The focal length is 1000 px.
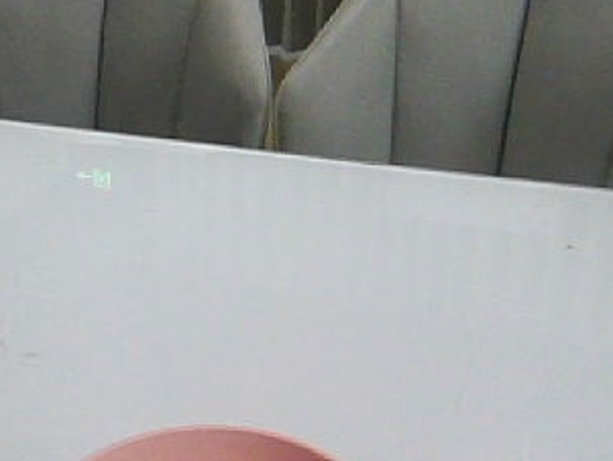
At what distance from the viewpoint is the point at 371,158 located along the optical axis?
1166mm

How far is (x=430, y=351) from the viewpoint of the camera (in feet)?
2.03

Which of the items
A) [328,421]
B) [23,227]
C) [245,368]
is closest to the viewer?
[328,421]

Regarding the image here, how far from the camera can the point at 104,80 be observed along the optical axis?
1261 millimetres

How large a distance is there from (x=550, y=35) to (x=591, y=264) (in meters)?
0.47

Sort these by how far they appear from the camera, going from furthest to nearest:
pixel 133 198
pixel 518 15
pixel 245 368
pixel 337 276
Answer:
pixel 518 15, pixel 133 198, pixel 337 276, pixel 245 368

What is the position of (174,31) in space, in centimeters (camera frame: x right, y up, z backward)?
(-15.8, 23.7, -120.2)

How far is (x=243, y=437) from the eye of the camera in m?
0.43

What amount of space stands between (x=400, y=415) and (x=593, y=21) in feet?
2.31

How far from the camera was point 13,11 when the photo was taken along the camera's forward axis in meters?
1.23

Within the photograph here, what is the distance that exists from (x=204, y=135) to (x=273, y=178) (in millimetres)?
316

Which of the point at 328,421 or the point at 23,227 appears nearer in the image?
the point at 328,421

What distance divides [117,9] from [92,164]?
0.41m

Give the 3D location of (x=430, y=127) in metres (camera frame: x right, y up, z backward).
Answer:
(0.142, 0.118, -1.177)

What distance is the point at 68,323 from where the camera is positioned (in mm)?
627

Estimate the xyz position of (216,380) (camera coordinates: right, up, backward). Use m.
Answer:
(-0.052, -0.087, -0.577)

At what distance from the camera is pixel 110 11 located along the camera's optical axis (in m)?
1.25

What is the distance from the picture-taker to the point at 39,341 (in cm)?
60.4

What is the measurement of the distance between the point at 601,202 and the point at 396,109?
367 millimetres

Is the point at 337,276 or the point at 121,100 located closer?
the point at 337,276

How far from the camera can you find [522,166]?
3.845 feet

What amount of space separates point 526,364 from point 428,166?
592mm
